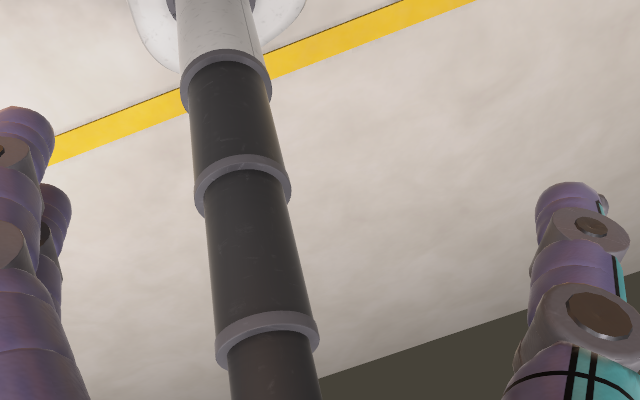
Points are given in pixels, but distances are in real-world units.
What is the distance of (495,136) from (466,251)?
80.9 centimetres

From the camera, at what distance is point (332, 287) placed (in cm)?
258.8

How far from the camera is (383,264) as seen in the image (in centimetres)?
252.9

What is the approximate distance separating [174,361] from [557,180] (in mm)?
2205

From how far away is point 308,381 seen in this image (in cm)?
49.7

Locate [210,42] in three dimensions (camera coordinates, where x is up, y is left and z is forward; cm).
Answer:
(25.7, 17.8, 82.0)

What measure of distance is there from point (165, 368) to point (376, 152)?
1.832 m

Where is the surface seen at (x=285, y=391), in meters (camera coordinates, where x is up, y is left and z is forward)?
(-0.181, 0.033, 0.477)

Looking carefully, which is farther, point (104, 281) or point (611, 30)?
point (104, 281)

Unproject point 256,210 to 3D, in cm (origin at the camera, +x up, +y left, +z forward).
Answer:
(-1.3, 7.7, 61.1)

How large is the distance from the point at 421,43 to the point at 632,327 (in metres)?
1.634

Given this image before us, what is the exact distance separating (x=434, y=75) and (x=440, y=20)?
8.00 inches

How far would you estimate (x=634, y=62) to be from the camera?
185.7 centimetres

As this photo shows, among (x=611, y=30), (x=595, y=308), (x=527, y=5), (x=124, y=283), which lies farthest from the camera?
(x=124, y=283)

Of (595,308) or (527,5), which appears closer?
(595,308)

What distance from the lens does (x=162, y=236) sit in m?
2.006

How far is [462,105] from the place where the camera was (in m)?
1.829

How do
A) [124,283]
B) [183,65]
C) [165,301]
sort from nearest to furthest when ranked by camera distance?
[183,65] → [124,283] → [165,301]

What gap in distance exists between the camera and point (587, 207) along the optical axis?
3.47 inches

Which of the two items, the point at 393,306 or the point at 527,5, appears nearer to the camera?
the point at 527,5

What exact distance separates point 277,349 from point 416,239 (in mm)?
1987

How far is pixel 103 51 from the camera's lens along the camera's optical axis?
1382 millimetres

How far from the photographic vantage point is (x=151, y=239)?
2.005 m
